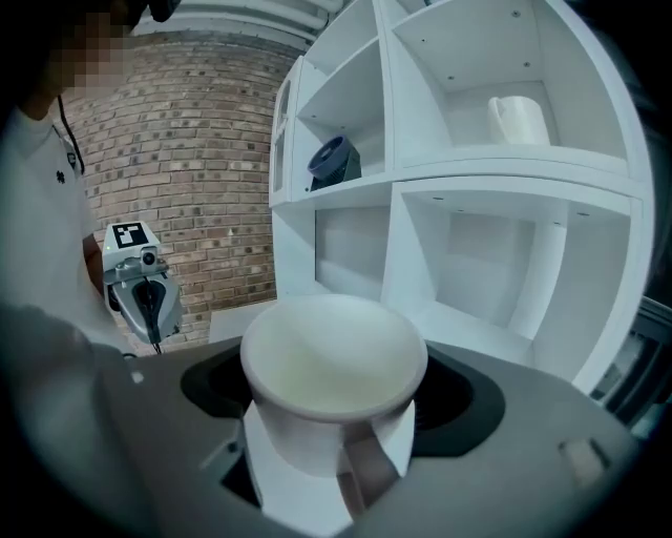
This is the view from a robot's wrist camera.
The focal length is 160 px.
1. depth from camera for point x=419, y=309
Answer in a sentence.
It's about 34 cm away.
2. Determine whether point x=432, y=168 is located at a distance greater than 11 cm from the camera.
Yes.
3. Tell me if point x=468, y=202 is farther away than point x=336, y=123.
No.
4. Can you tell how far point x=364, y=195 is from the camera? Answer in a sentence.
Point x=364, y=195 sits about 36 cm away.
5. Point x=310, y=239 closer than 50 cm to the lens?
No.
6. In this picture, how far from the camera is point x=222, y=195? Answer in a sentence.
The camera is 69 cm from point x=222, y=195.
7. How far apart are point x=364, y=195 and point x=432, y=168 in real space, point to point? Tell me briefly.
Close to 22 cm.
